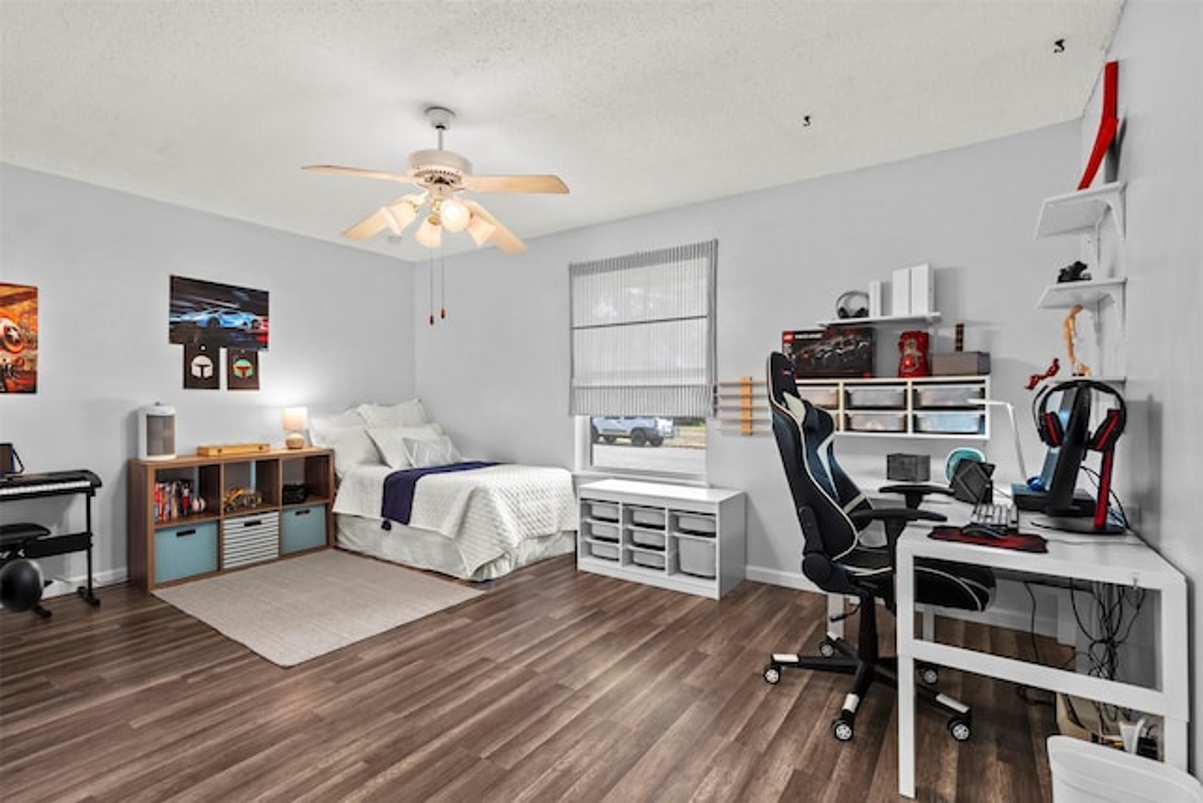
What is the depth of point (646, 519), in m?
4.08
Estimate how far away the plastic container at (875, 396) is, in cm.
345.1
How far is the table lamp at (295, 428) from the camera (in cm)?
486.7
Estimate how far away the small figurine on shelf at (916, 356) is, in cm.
335.0
